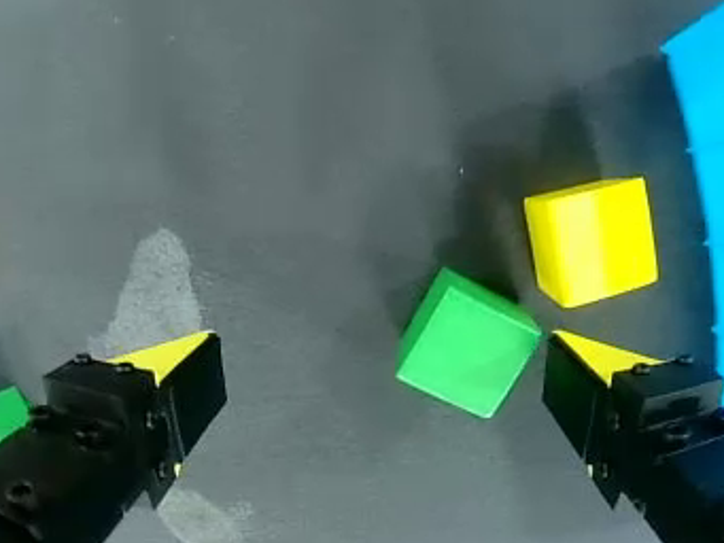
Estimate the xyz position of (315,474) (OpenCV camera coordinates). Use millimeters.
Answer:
(-19, 77, 158)

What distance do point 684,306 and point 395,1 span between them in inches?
5.75

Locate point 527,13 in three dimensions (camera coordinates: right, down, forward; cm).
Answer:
(5.3, -8.2, 12.1)

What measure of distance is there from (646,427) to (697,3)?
0.153 metres

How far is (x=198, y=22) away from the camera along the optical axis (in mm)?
136

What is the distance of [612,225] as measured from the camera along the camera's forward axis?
3.98 inches

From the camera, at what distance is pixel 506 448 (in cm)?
14.6

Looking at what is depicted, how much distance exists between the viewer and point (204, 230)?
14.7cm

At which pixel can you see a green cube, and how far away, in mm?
(470, 344), 111 mm

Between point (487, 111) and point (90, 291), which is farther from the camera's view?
point (90, 291)

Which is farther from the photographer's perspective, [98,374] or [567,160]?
[567,160]

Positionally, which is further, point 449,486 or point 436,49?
point 449,486

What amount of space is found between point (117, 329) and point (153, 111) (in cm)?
8.6

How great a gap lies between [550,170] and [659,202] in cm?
4.1

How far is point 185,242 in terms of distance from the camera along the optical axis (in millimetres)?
149

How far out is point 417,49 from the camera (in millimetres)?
128

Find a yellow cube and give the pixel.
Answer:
(593, 240)

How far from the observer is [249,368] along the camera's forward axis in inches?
6.03

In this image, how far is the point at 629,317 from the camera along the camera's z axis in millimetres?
132
